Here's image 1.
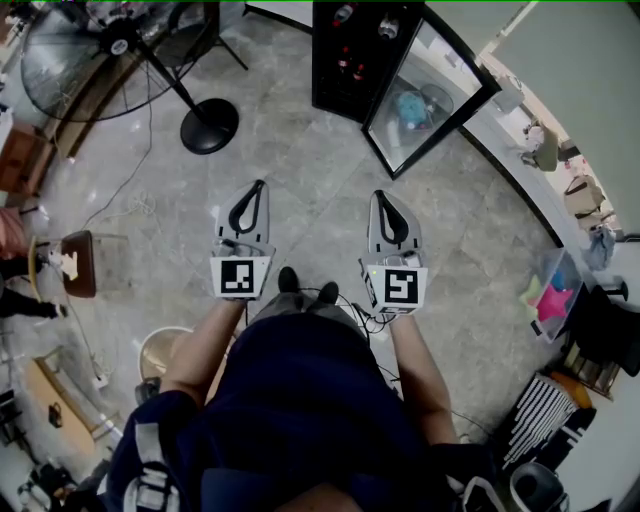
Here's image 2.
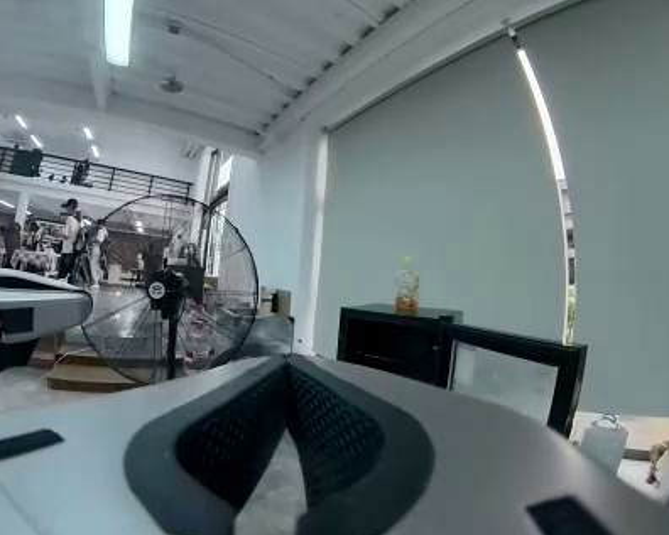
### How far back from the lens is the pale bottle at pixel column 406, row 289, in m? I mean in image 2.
1.01

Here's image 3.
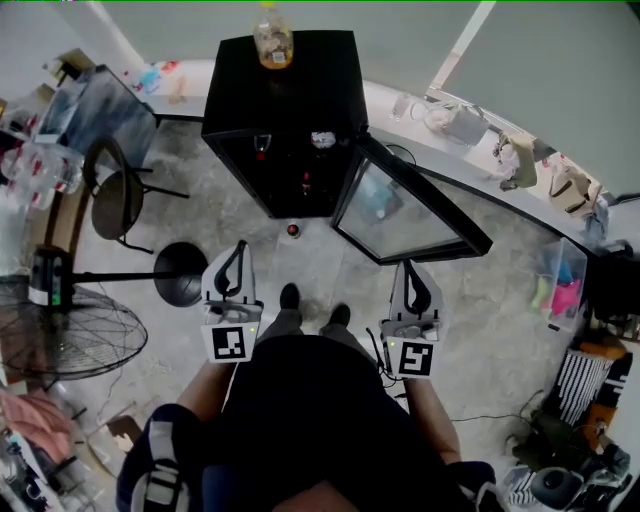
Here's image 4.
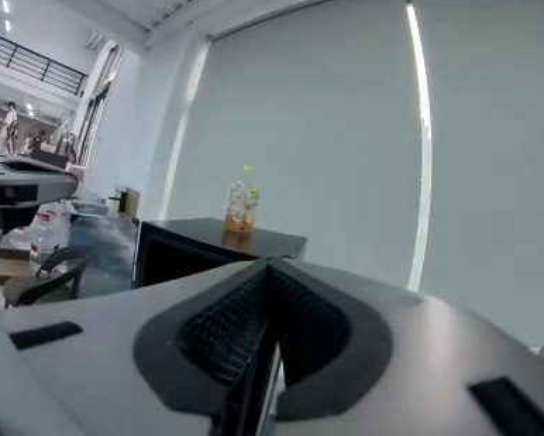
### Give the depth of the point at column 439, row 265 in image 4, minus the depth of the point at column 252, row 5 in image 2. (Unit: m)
-0.38

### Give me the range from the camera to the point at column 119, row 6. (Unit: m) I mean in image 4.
1.37

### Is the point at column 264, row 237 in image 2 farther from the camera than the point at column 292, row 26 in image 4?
Yep

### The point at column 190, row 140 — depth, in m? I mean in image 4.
1.68

